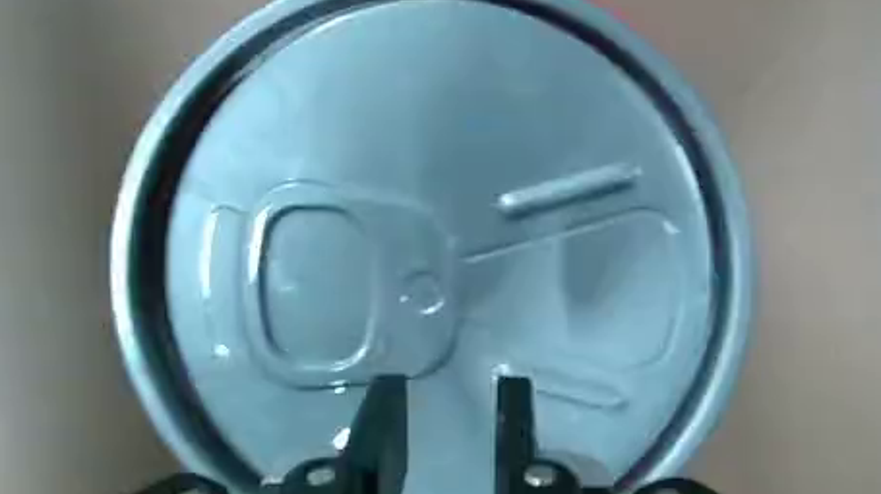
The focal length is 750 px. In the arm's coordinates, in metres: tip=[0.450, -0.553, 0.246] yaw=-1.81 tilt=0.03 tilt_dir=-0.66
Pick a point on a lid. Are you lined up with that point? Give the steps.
Lid: at (432, 173)
Going straight down, the gripper lands at: (462, 348)
Error right in the image ≈ -0.008 m
Error up in the image ≈ 0.046 m
Image right, in the arm's axes = (cos(yaw), sin(yaw)) = (cos(-1.81), sin(-1.81)) = (-0.237, -0.972)
Image up, in the arm's axes = (-sin(yaw), cos(yaw)) = (0.972, -0.237)
Move = error right × image right + error up × image up = -0.008 × (-0.237, -0.972) + 0.046 × (0.972, -0.237) = (0.047, -0.003) m
Target = tip + move = (0.450, -0.553) + (0.047, -0.003) = (0.497, -0.556) m
Distance to move = √(0.047² + (-0.003)²) = 0.047 m
Lined up (within 0.02 m)? 0.047 ≥ 0.02, so no
